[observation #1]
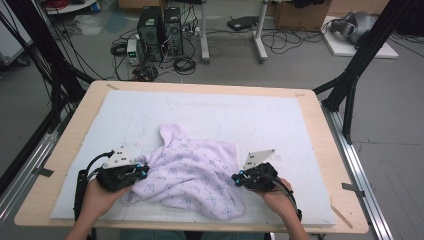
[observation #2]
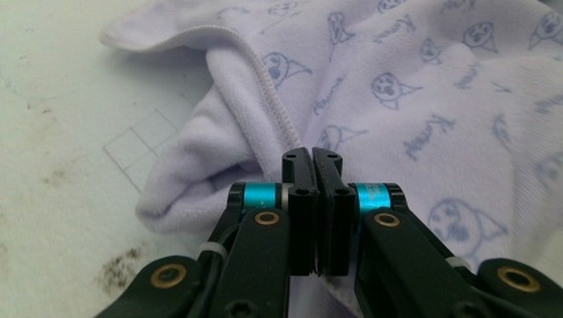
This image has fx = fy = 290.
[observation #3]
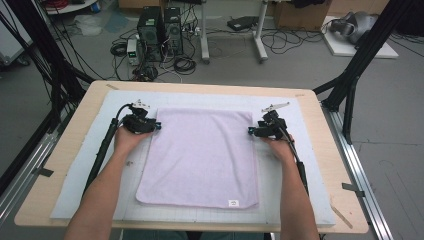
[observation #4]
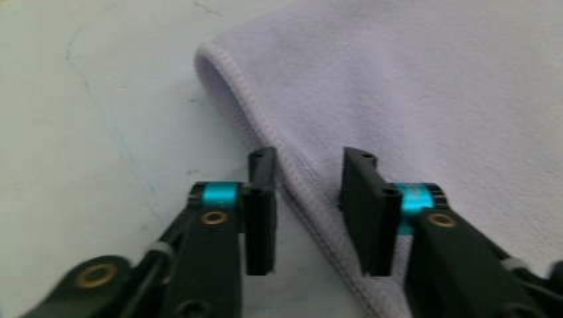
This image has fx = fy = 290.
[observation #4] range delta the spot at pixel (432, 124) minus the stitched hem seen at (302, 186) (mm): 38
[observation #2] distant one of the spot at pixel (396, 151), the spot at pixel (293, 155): spot at pixel (396, 151)
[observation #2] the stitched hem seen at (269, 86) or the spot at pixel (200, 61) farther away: spot at pixel (200, 61)
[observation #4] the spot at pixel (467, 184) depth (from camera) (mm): 107
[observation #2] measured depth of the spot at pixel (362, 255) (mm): 74
